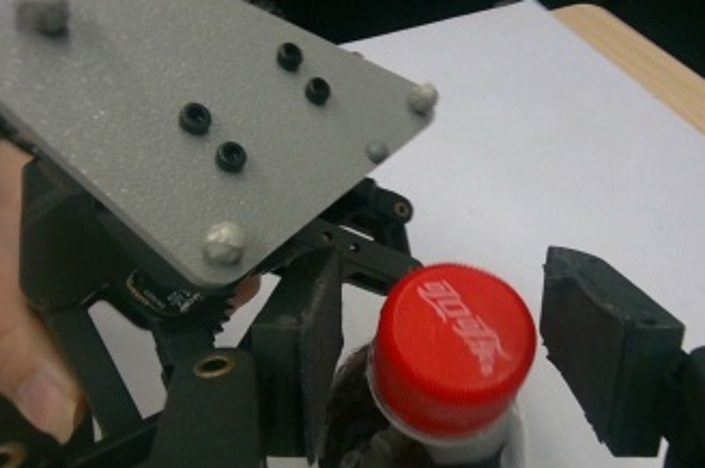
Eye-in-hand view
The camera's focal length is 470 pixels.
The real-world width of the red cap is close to 0.026 m.
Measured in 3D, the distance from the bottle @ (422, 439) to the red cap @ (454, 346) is 0.019 m.
